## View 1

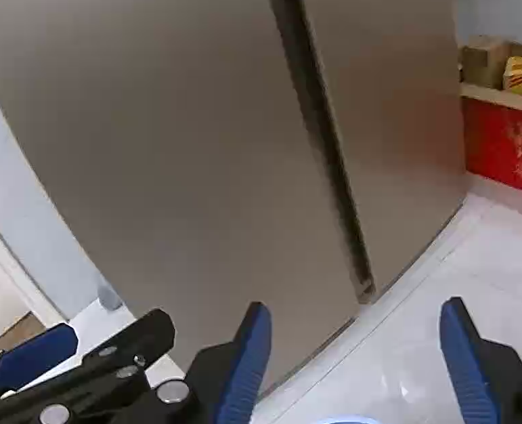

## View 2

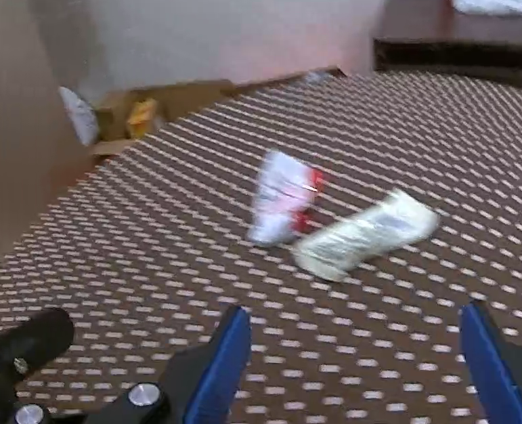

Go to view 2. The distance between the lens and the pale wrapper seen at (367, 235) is 22.4 cm.
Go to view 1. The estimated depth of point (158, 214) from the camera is 59.0 cm.
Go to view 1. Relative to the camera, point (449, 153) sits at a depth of 98.6 cm.
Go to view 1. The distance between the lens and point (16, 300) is 136.5 cm.
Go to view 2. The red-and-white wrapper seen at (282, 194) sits 25.3 cm from the camera.
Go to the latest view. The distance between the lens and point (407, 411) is 14.7 cm.
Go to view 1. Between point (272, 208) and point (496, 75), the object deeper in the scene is point (496, 75).
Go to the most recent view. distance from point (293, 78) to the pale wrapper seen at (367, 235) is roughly 86.3 cm
